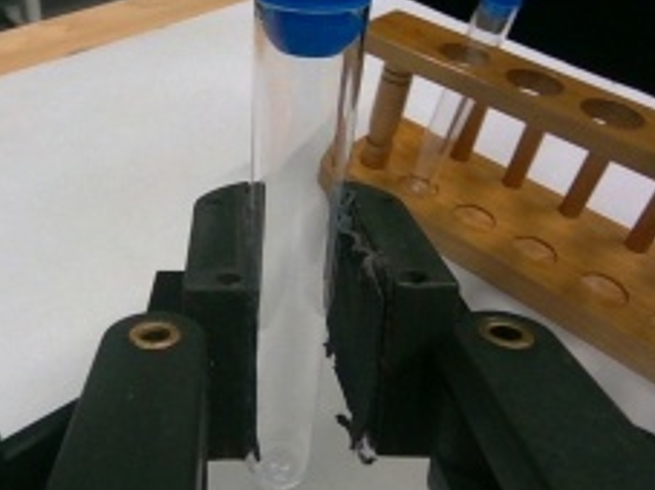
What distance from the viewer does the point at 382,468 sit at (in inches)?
8.54

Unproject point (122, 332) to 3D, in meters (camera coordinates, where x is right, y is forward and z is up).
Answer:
(-0.023, 0.069, -0.010)

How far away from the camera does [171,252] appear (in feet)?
0.895

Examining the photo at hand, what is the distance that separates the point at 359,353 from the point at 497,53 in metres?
0.217

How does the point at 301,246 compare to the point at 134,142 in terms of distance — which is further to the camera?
the point at 134,142

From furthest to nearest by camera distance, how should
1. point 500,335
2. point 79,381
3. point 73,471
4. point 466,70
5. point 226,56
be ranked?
1. point 226,56
2. point 466,70
3. point 79,381
4. point 500,335
5. point 73,471

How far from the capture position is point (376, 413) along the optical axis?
0.084 meters

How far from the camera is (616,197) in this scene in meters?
0.355

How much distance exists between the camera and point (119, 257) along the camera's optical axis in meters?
0.264

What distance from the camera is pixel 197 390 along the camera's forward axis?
0.206 ft

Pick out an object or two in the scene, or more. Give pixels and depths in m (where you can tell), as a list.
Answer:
- clear test tube (287,177)
- wooden tube rack (616,208): 0.346 m

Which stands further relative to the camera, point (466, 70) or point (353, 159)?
point (353, 159)

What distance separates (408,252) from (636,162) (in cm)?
17.6

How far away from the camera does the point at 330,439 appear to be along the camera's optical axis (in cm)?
22.1

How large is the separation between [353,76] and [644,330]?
0.236m

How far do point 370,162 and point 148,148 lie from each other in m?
0.118

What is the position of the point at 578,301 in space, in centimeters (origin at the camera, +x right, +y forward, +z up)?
(10.0, 27.2, -2.2)

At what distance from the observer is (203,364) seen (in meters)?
0.067
